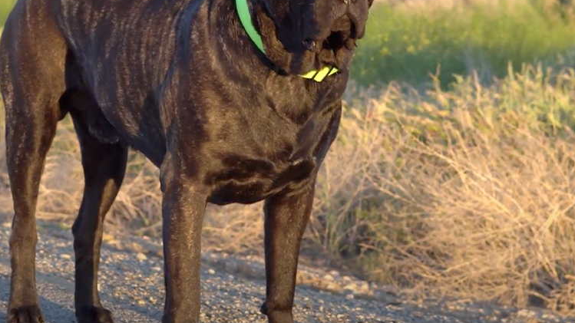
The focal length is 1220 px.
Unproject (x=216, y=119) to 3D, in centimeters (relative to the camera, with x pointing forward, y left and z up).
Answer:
(495, 29, 17)

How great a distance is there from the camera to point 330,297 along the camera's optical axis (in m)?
7.41

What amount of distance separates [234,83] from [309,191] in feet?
2.05

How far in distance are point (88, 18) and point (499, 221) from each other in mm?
3515

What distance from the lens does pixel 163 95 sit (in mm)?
5215

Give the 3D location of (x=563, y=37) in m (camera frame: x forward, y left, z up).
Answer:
(17.76, -3.96, 1.78)

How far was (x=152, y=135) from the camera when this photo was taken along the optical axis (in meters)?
5.50

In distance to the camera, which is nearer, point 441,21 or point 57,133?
point 57,133

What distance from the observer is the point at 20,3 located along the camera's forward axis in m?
6.34

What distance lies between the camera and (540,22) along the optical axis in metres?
19.0

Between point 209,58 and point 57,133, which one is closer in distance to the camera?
point 209,58

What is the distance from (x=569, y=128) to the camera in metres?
9.27

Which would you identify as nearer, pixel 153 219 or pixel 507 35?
pixel 153 219

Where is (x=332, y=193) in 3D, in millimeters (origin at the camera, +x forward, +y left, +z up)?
(9334, -337, -244)

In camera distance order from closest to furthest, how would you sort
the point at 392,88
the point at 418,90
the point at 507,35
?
the point at 392,88 → the point at 418,90 → the point at 507,35

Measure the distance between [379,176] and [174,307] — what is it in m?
4.36

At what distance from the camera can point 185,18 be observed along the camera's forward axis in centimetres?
531

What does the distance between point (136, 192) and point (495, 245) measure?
3.08 m

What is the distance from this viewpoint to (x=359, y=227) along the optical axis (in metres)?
9.24

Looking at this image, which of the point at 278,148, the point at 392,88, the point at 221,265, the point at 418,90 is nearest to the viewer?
the point at 278,148

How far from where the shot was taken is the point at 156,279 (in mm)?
7216

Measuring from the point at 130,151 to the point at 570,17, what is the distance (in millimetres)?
14070

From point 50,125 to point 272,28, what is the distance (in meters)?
1.74
